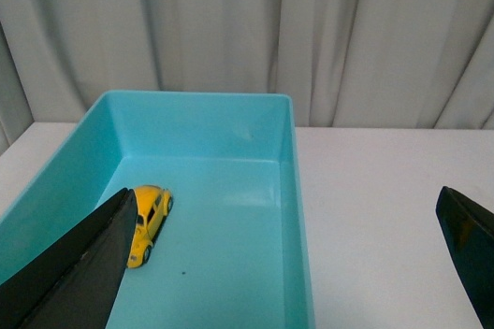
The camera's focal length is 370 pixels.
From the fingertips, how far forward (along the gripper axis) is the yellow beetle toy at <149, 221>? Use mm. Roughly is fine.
Approx. 186 mm.
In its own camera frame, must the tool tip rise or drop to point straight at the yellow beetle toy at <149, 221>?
Down.
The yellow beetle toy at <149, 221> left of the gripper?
Yes.
